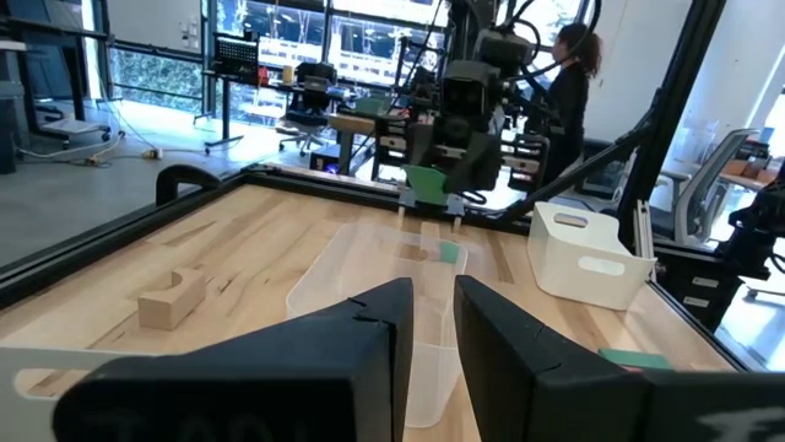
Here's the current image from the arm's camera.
1. Which way should a virtual pan shift the view, right or left, so that the green block near 639,360 drifts toward the edge?
left
2. If sunlight bounced off a mirror at the green block near 639,360 and landed on the pale wooden block near 167,305, which way in the frame would the reflected light travel, left or right?
left
